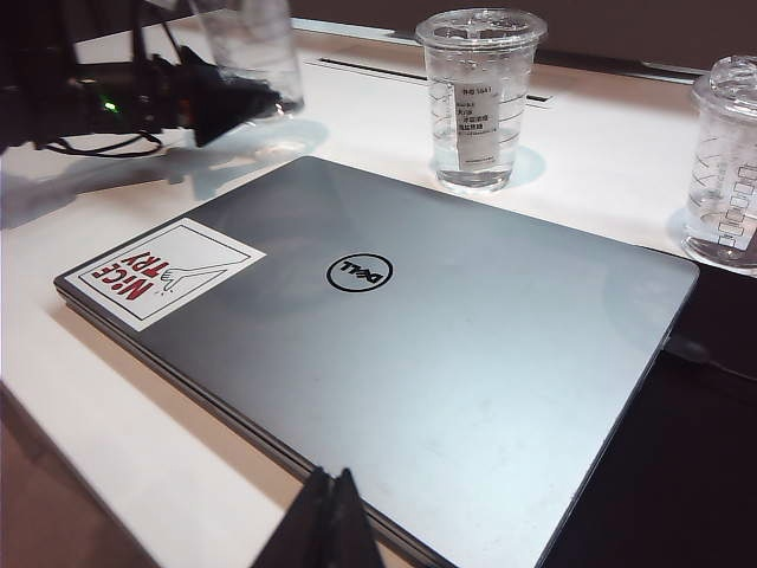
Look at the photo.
Question: left or right for the cup @ 722,212
Answer: right

